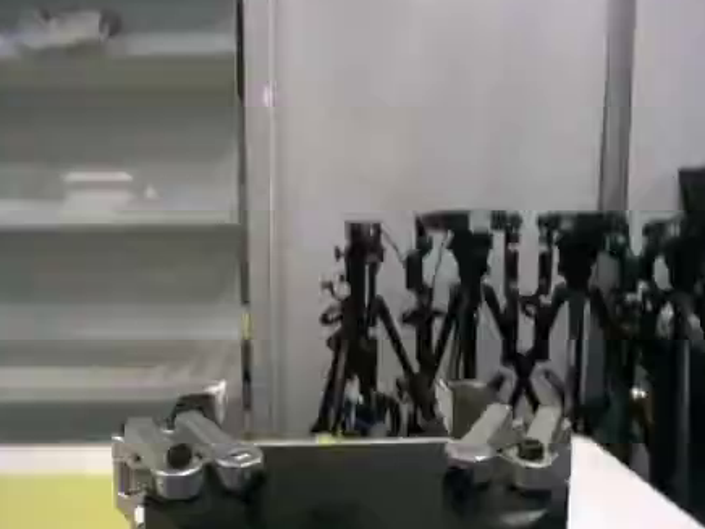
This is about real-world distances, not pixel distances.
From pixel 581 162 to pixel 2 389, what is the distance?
169.4 centimetres

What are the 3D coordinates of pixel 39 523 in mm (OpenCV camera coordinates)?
(-287, 237, 464)

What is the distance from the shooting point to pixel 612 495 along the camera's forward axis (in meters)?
0.533

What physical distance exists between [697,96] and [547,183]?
1.722 ft

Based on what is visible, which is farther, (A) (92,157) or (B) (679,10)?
(B) (679,10)

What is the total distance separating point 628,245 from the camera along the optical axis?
1.160 m

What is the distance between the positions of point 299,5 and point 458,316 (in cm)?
103.4

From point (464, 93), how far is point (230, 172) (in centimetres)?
75.9

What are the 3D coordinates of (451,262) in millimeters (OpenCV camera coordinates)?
(240, -3, 1319)

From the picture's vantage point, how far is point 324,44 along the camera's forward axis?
1.632 metres

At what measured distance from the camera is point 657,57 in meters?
1.703

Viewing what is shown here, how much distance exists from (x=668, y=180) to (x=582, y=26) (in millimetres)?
547

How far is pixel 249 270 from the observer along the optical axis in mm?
1447

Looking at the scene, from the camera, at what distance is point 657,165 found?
1.729 metres

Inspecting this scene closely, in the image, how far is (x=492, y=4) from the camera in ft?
5.466

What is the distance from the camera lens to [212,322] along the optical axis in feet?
4.777

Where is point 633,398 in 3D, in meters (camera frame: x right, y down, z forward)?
(0.598, 0.287, 1.158)

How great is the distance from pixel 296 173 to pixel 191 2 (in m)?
0.540

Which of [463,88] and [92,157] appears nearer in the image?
[92,157]

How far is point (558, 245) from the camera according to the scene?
50.84 inches
